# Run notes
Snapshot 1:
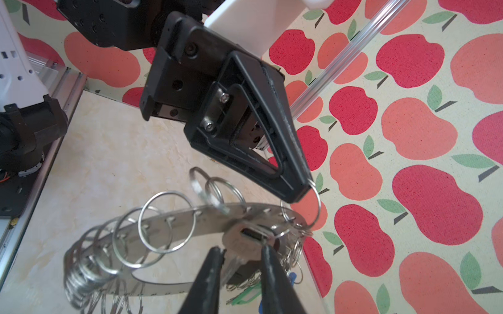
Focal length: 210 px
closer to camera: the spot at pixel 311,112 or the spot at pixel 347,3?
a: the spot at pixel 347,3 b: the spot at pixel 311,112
a

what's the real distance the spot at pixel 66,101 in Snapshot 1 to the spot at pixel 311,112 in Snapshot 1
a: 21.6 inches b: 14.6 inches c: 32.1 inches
c

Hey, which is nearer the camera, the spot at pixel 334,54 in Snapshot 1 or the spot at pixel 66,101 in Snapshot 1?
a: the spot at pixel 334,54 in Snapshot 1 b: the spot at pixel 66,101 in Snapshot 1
b

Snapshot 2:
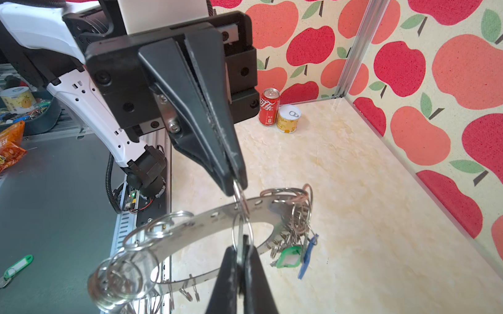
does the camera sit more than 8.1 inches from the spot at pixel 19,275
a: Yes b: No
a

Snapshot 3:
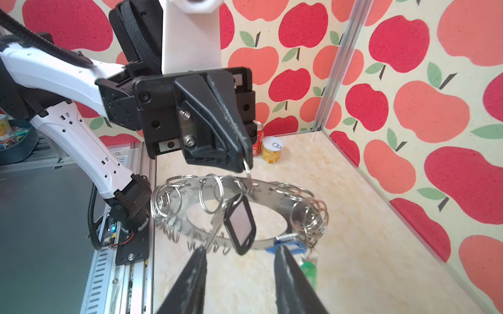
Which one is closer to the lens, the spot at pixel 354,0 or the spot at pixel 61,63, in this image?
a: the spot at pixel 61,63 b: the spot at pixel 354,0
a

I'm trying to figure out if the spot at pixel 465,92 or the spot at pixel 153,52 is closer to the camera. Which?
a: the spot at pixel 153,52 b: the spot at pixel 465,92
a

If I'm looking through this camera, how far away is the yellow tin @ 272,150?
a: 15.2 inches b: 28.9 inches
b

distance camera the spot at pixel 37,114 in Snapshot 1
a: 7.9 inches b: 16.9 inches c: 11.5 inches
c

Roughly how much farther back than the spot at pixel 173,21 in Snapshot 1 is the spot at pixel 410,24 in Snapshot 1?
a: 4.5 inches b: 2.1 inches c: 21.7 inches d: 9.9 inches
c

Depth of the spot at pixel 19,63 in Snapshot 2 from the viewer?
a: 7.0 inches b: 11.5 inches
b

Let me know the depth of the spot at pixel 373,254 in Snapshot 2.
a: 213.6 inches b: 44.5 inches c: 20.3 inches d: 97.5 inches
c

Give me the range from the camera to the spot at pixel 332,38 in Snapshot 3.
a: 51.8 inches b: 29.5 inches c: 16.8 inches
b

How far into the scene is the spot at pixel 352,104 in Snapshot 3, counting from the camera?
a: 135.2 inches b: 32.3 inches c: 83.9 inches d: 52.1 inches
b

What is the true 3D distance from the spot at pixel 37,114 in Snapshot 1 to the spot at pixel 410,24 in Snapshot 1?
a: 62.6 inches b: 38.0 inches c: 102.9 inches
b

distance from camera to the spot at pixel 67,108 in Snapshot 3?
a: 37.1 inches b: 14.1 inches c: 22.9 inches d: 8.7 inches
b

